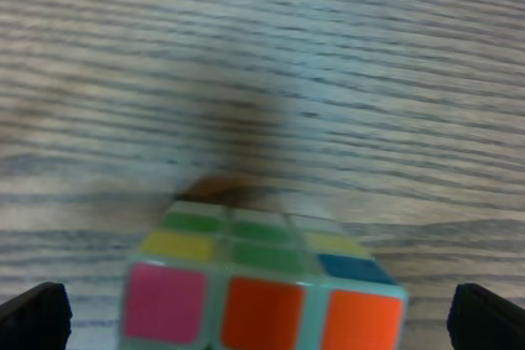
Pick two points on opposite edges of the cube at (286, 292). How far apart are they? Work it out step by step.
True span ≈ 5.4 cm
Edge pixels: (124, 292), (405, 292)
Span in the image = 405 − 124 = 281 px
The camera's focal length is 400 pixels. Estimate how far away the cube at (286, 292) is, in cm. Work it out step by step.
Depth = focal length × true span ÷ span in the image = 400 × 5.4 ÷ 281 = 7.7 cm
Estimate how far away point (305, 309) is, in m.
0.078
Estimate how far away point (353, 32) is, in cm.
12.9
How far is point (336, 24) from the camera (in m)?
0.129
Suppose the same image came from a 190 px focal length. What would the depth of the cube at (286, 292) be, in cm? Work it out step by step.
Depth = focal length × true span ÷ span in the image = 190 × 5.4 ÷ 281 = 3.7 cm
